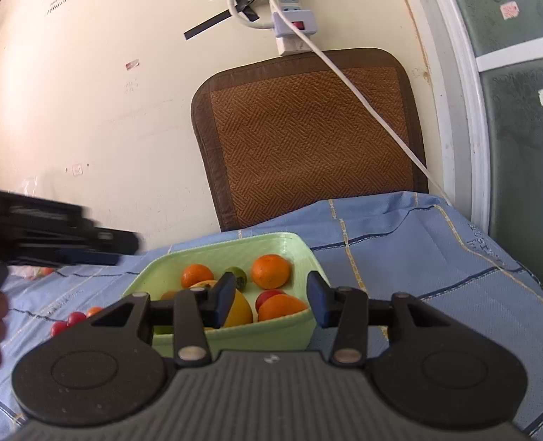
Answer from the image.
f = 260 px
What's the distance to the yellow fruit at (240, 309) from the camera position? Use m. 0.190 meters
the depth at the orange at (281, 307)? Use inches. 7.3 inches
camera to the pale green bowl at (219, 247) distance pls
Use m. 0.317 meters
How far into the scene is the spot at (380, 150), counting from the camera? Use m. 0.422 meters
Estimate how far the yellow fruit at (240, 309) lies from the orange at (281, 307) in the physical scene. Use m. 0.031 meters
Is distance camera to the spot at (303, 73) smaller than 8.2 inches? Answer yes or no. no
